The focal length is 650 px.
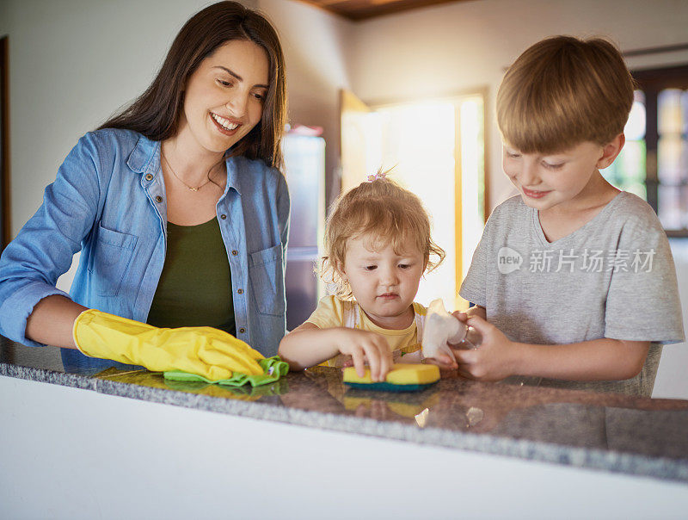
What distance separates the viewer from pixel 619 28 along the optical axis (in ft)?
13.9

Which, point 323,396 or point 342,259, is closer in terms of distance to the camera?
point 323,396

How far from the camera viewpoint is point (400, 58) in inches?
202

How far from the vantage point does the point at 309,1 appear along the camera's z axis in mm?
4770

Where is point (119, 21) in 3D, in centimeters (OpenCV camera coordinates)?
(-128, -136, 374)

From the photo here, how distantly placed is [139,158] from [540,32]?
12.5ft

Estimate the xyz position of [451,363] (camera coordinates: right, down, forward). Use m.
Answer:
(0.15, 0.15, 0.93)

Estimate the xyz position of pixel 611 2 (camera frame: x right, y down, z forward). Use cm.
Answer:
(174, -168, 426)

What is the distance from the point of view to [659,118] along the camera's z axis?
4164 millimetres

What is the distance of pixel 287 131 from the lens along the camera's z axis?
4.24 metres

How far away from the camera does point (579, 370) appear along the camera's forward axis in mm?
963

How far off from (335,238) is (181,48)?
53 cm

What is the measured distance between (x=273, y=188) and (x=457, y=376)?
78cm

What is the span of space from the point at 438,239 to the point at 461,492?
4.59 meters

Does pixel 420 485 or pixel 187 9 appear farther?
pixel 187 9

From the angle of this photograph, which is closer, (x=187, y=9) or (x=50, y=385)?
(x=50, y=385)

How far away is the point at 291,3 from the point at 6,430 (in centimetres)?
410

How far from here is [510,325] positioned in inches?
45.9

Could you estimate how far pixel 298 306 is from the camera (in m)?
4.47

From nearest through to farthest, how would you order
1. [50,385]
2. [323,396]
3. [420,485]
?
[420,485] → [323,396] → [50,385]

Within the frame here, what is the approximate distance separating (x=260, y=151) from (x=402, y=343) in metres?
0.61

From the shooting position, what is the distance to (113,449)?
0.89m

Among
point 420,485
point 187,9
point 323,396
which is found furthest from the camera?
point 187,9
